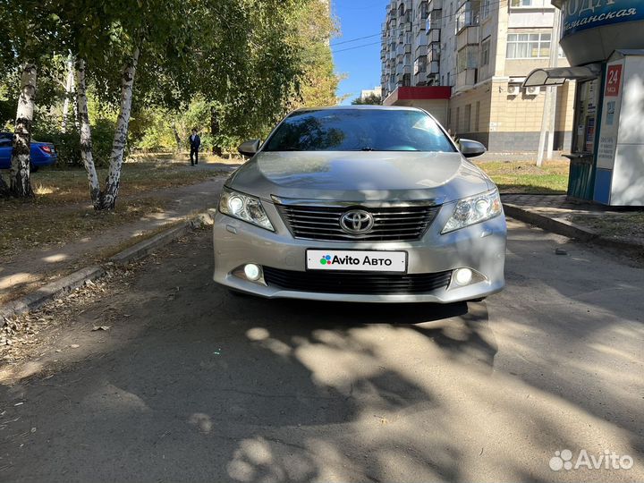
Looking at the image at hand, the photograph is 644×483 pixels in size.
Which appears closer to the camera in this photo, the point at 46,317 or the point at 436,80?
the point at 46,317

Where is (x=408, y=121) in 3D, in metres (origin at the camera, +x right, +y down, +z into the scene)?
(0.84, -1.17, 5.02)

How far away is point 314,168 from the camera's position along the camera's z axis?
3770 millimetres

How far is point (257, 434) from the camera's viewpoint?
96.4 inches

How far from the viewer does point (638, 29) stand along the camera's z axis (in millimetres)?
8070

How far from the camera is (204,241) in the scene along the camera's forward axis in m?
7.11

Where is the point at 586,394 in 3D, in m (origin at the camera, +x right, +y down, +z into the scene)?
(1.44, 0.83, 2.81)

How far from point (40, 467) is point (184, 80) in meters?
9.03

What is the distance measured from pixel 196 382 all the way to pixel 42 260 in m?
3.47

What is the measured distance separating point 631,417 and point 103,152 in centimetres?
2277

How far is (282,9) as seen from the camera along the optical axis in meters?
11.5

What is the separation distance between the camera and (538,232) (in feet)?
25.3

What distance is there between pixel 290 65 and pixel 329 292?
8190mm

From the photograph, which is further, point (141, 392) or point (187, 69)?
point (187, 69)

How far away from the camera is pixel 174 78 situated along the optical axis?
1009 cm

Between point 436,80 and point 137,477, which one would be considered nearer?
point 137,477

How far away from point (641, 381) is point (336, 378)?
1.75 metres

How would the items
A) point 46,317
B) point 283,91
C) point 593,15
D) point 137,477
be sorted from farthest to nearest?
point 283,91, point 593,15, point 46,317, point 137,477

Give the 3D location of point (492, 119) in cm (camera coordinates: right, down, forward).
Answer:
(1037, -743, 3141)

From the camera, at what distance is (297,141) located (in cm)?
477

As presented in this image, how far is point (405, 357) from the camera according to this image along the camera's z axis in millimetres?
3254

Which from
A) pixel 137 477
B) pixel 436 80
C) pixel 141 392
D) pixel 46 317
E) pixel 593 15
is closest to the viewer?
pixel 137 477

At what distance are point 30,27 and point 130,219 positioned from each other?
2.96 meters
